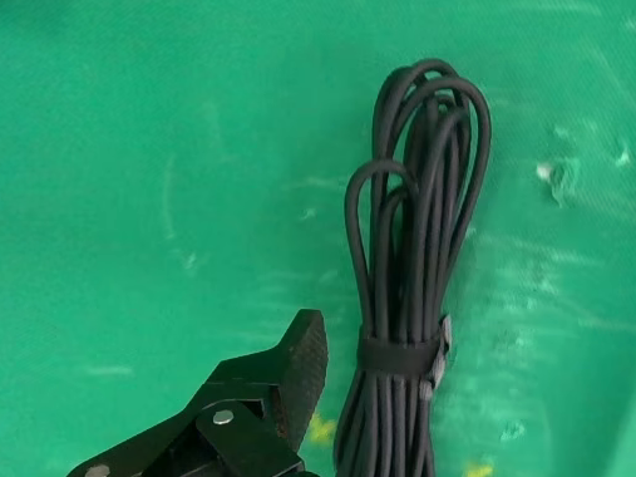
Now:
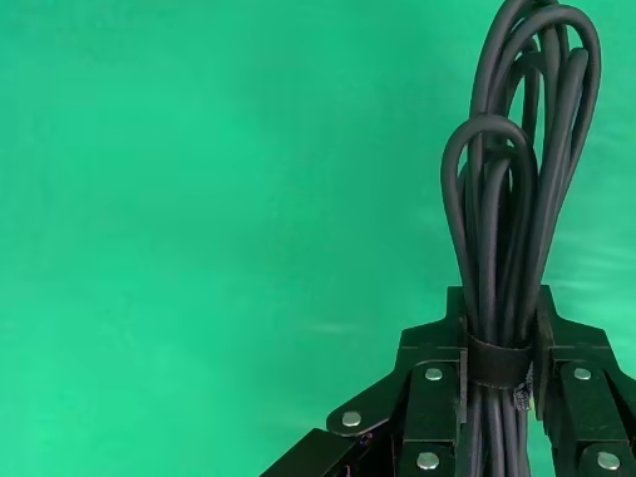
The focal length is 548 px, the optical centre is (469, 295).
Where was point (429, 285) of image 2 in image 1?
[191, 326]
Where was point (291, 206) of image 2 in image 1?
[47, 254]
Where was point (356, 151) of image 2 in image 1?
[108, 200]
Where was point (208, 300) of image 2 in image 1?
out of view
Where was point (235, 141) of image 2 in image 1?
out of view
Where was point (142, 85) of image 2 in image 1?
out of view
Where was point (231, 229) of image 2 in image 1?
out of view
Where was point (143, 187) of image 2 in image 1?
out of view
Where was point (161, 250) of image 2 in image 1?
out of view
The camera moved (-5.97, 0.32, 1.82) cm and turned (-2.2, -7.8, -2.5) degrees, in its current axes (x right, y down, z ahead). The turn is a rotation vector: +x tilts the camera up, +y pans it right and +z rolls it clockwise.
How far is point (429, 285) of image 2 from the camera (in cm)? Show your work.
Match in image 1: (191, 326)
Lens distortion: small
With the camera's turn undone = (191, 326) rotated by (2.2, 7.8, 2.5) degrees = (279, 294)
Disparity in x = 279 - 429 = -150 px
Pixels from centre = 279 - 469 = -190 px
Depth = (focal length × move right - pixels from centre × move ahead) / disparity = (548 × (-5.97) - (-190) × 1.82) / (-150) = (-3271.56 - (-345.8)) / (-150) = -2925.76 / (-150) = 19.5 cm
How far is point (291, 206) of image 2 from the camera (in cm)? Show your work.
Match in image 1: (47, 254)
Lens distortion: small
With the camera's turn undone = (47, 254) rotated by (2.2, 7.8, 2.5) degrees = (156, 222)
Disparity in x = 156 - 291 = -135 px
Pixels from centre = 156 - 469 = -313 px
Depth = (focal length × move right - pixels from centre × move ahead) / disparity = (548 × (-5.97) - (-313) × 1.82) / (-135) = (-3271.56 - (-569.66)) / (-135) = -2701.9 / (-135) = 20.0 cm
